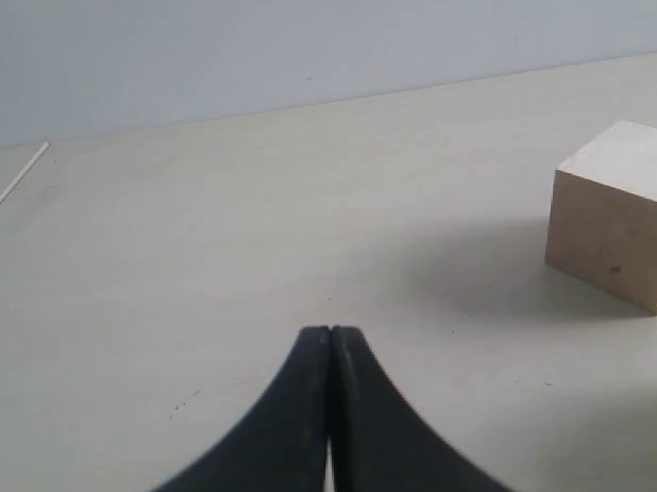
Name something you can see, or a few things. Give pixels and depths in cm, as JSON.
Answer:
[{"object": "large pale cube", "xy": [619, 213], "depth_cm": 31.2}]

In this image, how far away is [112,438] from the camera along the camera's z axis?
315 mm

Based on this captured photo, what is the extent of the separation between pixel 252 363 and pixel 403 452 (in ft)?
0.926

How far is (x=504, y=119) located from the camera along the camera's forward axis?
550mm

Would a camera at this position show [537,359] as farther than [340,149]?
No

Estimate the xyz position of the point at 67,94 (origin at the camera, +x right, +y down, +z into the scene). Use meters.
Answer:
(-0.317, -0.185, 0.636)

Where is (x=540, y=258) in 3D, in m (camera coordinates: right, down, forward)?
(0.154, 0.009, 0.382)

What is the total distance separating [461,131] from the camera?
21.44 inches

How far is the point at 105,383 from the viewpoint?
349mm

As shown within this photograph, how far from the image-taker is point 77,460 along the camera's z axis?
30.7 cm

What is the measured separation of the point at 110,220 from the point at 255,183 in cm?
14.3

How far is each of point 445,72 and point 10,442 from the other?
0.566 metres

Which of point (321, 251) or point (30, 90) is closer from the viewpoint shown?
point (321, 251)

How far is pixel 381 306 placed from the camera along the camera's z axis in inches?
14.41

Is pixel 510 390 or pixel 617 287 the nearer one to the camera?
pixel 510 390

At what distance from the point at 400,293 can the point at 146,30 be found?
17.24 inches

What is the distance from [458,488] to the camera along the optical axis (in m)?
0.062

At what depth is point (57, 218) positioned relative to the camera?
0.523 m
